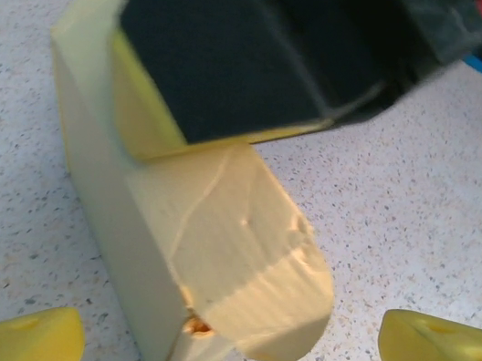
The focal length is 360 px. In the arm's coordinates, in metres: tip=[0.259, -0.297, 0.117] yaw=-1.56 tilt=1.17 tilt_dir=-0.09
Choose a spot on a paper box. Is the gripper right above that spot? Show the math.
Paper box: at (218, 270)
Spot straight below the gripper: (230, 327)
Error right in the picture ≈ -0.005 m
Error up in the picture ≈ 0.013 m
Picture right, in the arm's axes = (cos(yaw), sin(yaw)) = (cos(-1.56), sin(-1.56)) = (0.011, -1.000)
Picture up, in the arm's axes = (-sin(yaw), cos(yaw)) = (1.000, 0.011)
Move = error right * picture right + error up * picture up = -0.005 * (0.011, -1.000) + 0.013 * (1.000, 0.011) = (0.013, 0.005) m
Goal = tip + move = (0.259, -0.297) + (0.013, 0.005) = (0.272, -0.292) m
Distance to move = sqrt(0.013^2 + 0.005^2) = 0.014 m
Lined up (within 0.02 m)? 0.014 < 0.02, so yes
